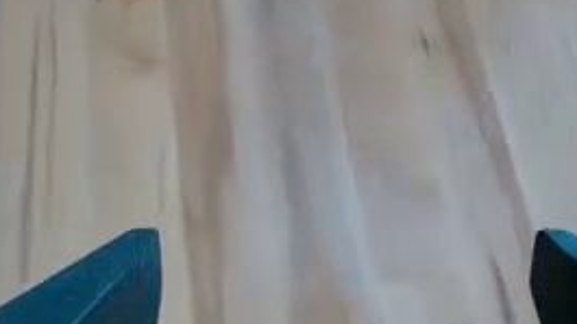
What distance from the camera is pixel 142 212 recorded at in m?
0.349

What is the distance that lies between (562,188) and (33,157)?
0.276m

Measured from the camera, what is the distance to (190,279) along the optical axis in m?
0.338

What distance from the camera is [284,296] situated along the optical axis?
13.35 inches

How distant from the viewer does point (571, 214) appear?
370mm

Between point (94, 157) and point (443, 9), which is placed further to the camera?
point (443, 9)

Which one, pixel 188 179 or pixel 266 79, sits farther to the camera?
pixel 266 79

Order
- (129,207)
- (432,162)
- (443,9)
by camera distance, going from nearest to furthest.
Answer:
1. (129,207)
2. (432,162)
3. (443,9)

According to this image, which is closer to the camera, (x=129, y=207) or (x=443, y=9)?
(x=129, y=207)

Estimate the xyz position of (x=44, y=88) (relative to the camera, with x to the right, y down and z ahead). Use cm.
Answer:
(-12.9, -3.9, 37.1)

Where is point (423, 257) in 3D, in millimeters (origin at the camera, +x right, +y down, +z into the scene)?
(67, 47, 354)

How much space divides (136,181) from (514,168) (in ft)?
0.654

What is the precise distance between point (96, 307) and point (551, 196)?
1.101 feet

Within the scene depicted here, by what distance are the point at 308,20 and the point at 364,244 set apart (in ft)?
0.444

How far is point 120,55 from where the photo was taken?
0.383 meters

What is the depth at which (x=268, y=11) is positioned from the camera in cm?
40.3

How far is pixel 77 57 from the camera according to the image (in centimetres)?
38.0

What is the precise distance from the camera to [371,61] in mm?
396

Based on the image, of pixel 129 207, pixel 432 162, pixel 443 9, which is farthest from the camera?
pixel 443 9

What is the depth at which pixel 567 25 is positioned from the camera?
16.51 inches

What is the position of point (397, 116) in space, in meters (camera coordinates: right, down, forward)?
(0.059, -0.025, 0.384)

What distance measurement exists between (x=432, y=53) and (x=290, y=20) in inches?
3.27

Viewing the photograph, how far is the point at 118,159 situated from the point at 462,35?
208 millimetres
